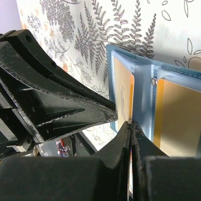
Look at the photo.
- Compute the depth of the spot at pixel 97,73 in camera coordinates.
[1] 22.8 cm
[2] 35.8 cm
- 1
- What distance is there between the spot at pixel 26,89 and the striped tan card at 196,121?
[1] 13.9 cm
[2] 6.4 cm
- 1
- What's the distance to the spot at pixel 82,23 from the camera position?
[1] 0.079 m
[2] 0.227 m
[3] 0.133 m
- 2
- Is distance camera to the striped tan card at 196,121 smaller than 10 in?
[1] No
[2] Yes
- 2
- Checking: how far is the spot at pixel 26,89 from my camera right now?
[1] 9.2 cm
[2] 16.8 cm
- 2
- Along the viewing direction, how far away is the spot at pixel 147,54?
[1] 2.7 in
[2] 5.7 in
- 2
